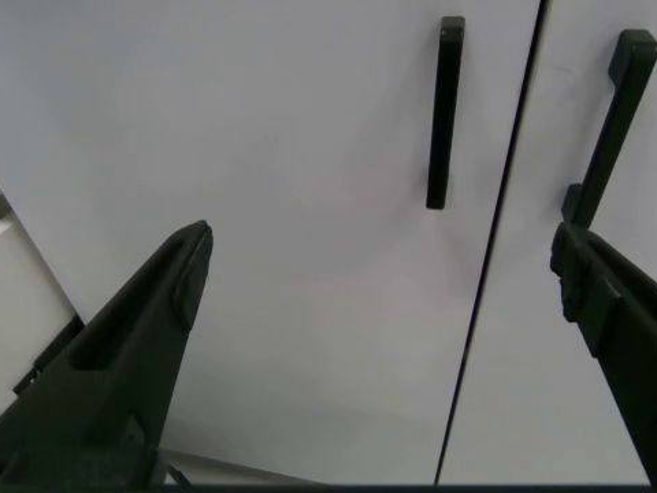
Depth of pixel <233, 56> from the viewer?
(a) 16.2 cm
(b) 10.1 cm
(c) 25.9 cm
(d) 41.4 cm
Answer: c
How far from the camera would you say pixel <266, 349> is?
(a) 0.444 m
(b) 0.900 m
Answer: a
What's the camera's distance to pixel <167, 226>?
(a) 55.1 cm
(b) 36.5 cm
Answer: b
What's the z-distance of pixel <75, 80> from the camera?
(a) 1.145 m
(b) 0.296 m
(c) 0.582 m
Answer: b
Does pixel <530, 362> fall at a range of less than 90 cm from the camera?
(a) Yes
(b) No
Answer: a
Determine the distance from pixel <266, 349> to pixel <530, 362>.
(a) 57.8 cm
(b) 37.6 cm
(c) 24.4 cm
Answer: c
